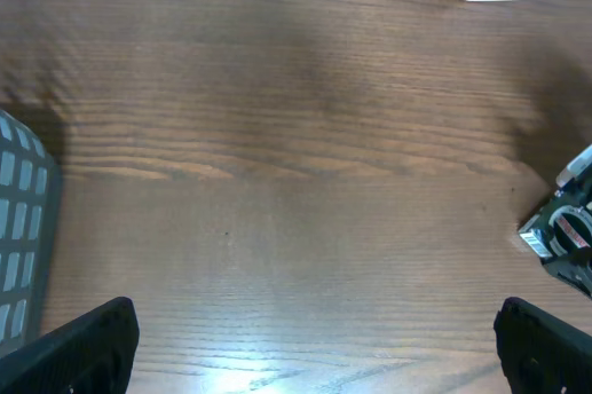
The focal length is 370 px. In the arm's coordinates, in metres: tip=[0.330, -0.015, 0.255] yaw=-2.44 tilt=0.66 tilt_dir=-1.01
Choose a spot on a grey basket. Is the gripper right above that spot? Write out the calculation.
Grey basket: at (1, 170)
Where the gripper would land: (281, 277)
Error right in the picture ≈ -0.194 m
Error up in the picture ≈ 0.072 m
Picture right, in the arm's axes = (cos(yaw), sin(yaw)) = (cos(-2.44), sin(-2.44)) = (-0.764, -0.645)
Picture up, in the arm's axes = (-sin(yaw), cos(yaw)) = (0.645, -0.764)
Move = error right × picture right + error up × picture up = -0.194 × (-0.764, -0.645) + 0.072 × (0.645, -0.764) = (0.195, 0.070) m
New position = tip + move = (0.330, -0.015) + (0.195, 0.070) = (0.525, 0.055) m
Distance to move = √(0.195² + 0.070²) = 0.207 m
Lined up (within 0.02 m)? 0.207 ≥ 0.02, so no
